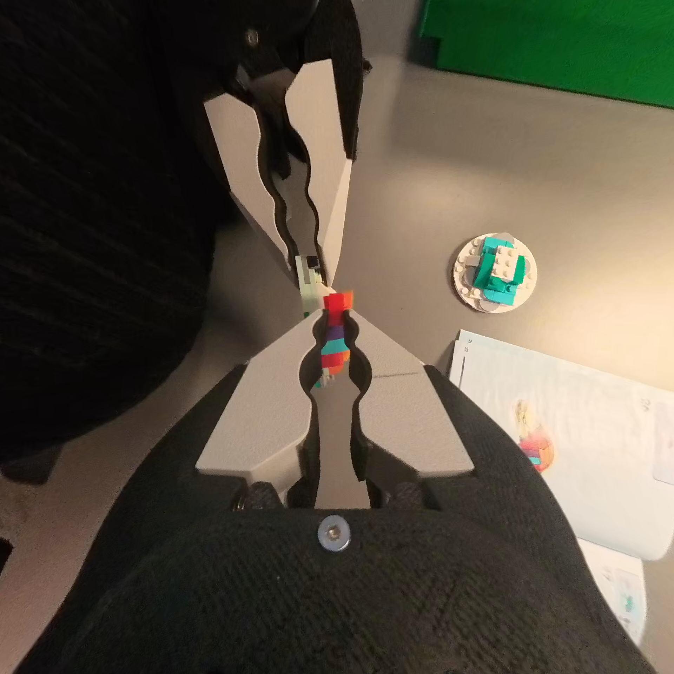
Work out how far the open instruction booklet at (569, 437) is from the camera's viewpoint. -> The estimated depth of the open instruction booklet at (569, 437) from the camera is 207 millimetres.
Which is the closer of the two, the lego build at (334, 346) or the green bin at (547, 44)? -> Between the lego build at (334, 346) and the green bin at (547, 44), the one closer to the camera is the lego build.
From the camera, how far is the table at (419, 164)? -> From the lens, the table at (419, 164) is about 238 millimetres away.
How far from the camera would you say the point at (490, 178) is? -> The depth of the point at (490, 178) is 233 millimetres.
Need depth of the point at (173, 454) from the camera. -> The point at (173, 454) has a depth from the camera of 68 millimetres.
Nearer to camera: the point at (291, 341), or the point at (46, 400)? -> Between the point at (291, 341) and the point at (46, 400), the one closer to the camera is the point at (291, 341).
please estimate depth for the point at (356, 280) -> Looking through the camera, the point at (356, 280) is about 237 millimetres away.
